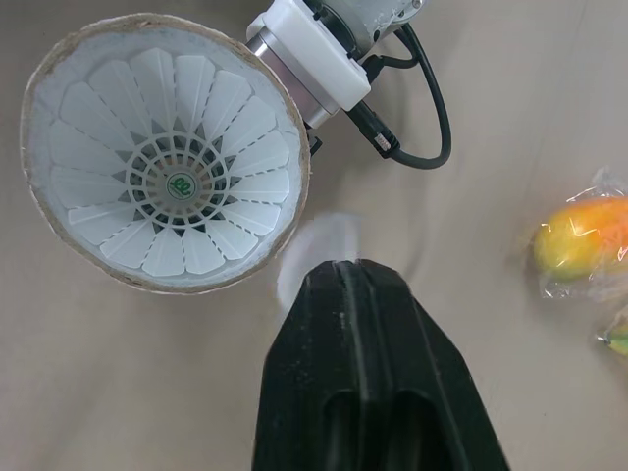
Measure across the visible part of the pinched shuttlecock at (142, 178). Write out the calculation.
True size ~ 6.7 cm
Edge pixels: (87, 255), (240, 46)
Size in pixels = sqrt((240 - 87)**2 + (255 - 46)**2) = 259 px
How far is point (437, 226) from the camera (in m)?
0.303
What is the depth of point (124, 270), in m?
0.106
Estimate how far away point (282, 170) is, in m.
0.109
